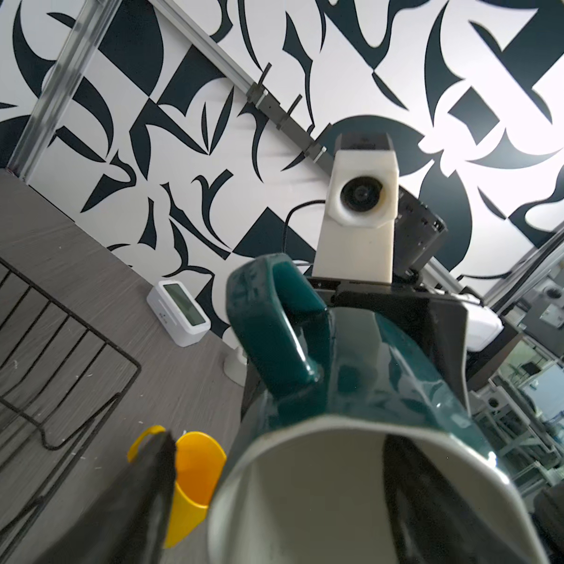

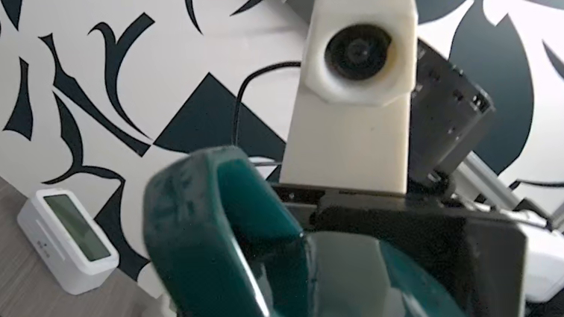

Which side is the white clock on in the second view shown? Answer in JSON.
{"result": "left"}
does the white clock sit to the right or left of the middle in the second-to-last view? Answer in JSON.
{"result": "left"}
